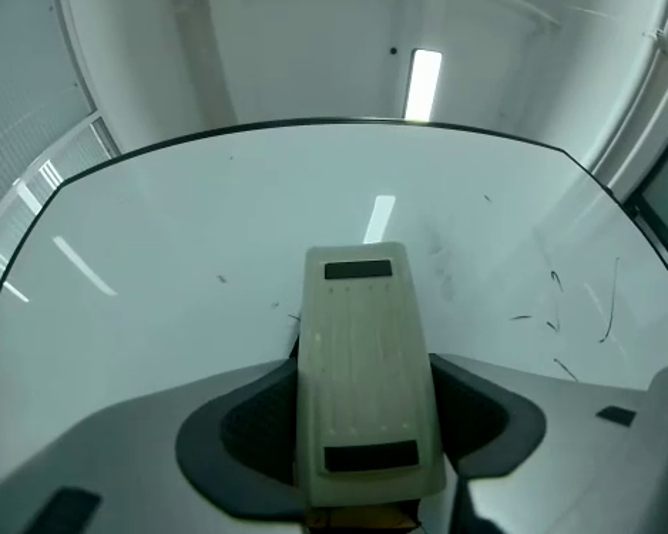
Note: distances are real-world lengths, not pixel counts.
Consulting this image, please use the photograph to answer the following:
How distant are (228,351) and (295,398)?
0.185 ft

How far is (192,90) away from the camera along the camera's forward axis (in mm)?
1303

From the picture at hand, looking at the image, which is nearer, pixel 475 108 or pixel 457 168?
pixel 457 168

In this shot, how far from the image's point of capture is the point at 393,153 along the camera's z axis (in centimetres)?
23.6

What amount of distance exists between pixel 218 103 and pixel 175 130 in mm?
450

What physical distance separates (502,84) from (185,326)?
2.681 metres

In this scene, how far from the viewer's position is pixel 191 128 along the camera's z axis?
151.4 centimetres

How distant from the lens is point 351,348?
0.078 metres

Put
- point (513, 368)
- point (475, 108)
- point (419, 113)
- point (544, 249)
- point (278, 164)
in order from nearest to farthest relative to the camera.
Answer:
1. point (513, 368)
2. point (544, 249)
3. point (278, 164)
4. point (419, 113)
5. point (475, 108)

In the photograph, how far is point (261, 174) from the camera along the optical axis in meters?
0.207

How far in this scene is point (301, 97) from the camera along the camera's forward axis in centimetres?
149.6

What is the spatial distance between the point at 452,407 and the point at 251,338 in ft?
0.338

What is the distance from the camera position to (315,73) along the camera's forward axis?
4.458 feet

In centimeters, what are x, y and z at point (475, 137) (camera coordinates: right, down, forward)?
(24.2, -22.8, 29.2)

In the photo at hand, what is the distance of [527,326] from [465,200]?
0.438 feet

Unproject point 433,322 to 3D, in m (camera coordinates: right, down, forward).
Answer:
(0.059, 0.034, 0.119)

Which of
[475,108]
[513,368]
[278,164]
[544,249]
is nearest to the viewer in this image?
[513,368]

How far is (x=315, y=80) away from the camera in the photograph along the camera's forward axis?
140.2cm

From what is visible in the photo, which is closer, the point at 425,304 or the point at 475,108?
the point at 425,304

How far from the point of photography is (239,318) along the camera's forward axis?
122 mm

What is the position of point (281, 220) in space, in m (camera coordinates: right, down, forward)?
(-0.042, -0.037, 0.168)

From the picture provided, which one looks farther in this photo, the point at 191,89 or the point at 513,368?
the point at 191,89

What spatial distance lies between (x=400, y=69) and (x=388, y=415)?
2186mm
